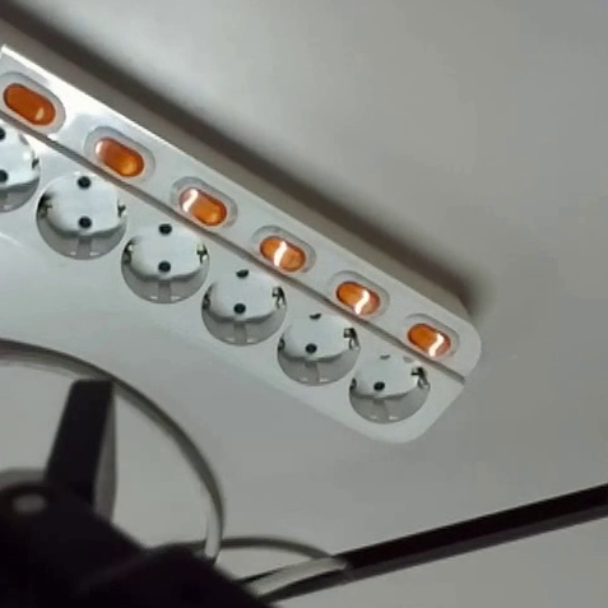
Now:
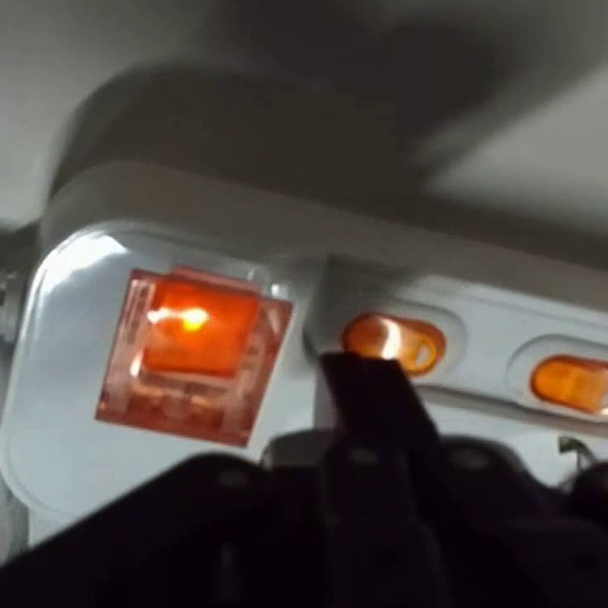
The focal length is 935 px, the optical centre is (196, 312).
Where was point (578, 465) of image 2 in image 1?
[116, 206]
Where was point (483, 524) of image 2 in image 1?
on the gripper
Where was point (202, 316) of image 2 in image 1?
out of view
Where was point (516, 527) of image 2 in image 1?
on the gripper
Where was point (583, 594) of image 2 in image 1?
on the gripper
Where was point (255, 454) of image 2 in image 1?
out of view
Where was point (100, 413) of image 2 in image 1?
out of view
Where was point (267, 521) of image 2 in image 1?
on the gripper
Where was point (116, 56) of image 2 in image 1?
out of view
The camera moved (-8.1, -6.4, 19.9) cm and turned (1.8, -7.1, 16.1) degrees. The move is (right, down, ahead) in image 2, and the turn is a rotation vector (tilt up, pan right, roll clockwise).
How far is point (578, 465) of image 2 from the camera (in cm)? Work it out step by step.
Same point in image 1: (116, 206)
Lens distortion: small
With the camera's turn undone = (116, 206) rotated by (-1.8, 7.1, -16.1) degrees = (209, 246)
Shift in x = 209 - 578 = -369 px
Pixels from centre = 209 - 196 = 13 px
Depth = (focal length * move right - pixels from centre * move ahead) / shift = (935 * (-8.1) - 13 * 19.9) / (-369) = (-7573.5 - 258.7) / (-369) = -7832.2 / (-369) = 21.2 cm
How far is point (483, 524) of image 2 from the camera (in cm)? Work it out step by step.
Same point in image 1: it moves with the camera, so can't triangulate
Estimated depth: about 11.0 cm
